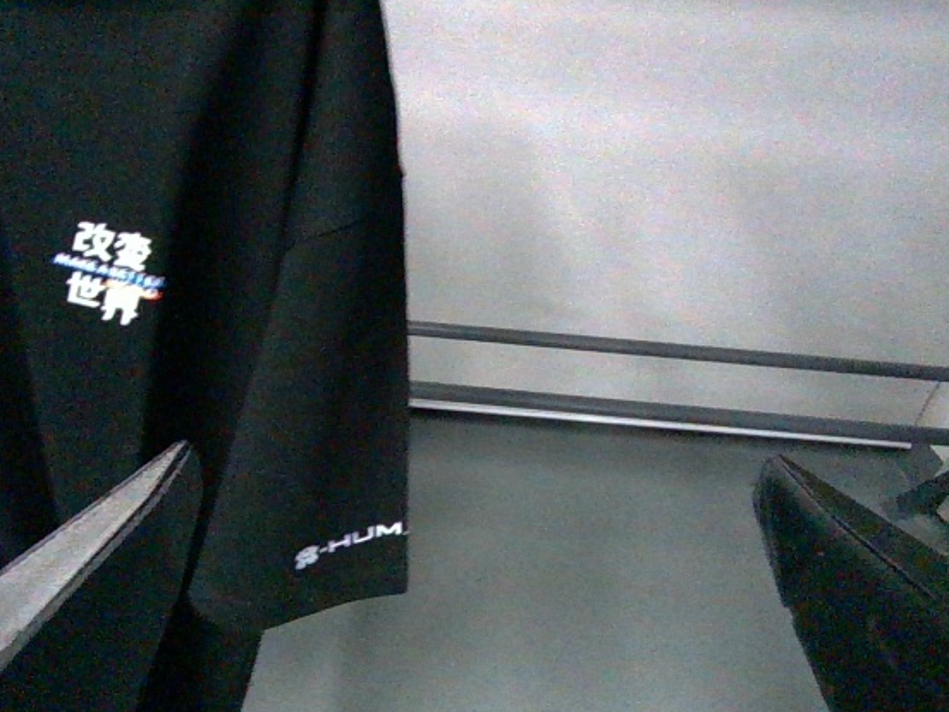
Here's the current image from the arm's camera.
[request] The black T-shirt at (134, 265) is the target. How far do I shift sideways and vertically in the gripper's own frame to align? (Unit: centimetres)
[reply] Go 13.4 cm to the left and 5.8 cm down.
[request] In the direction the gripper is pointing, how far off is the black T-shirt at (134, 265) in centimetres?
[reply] Something like 20.9 cm.
